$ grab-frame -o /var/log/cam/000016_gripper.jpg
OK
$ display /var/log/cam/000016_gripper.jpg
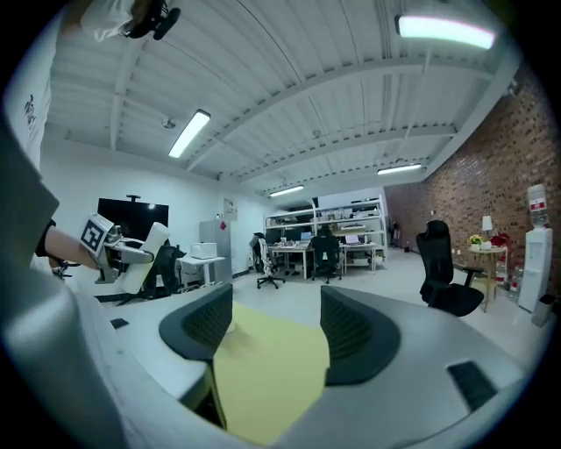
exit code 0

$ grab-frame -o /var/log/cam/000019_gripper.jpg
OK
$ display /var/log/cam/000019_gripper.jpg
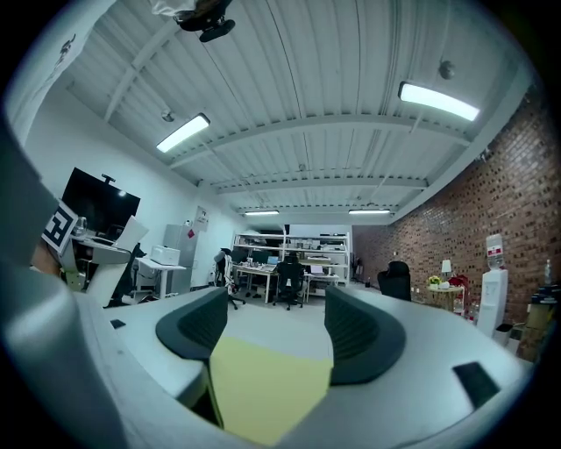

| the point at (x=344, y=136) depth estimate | 1.66 m. |
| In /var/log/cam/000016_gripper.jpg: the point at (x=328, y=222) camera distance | 3.55 m. |
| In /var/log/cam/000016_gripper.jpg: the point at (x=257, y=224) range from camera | 4.25 m. |
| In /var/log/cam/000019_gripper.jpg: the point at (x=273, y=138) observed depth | 1.90 m. |
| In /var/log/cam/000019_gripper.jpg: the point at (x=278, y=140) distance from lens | 1.93 m. |
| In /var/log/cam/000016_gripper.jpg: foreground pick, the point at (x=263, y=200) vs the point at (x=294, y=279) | The point at (x=294, y=279). |
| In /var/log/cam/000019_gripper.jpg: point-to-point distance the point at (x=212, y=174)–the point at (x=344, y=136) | 2.84 m. |
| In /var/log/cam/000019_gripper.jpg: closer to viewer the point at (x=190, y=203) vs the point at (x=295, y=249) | The point at (x=190, y=203). |
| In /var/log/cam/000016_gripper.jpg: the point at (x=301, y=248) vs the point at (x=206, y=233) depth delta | 0.41 m. |
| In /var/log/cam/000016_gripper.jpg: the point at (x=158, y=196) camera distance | 2.12 m. |
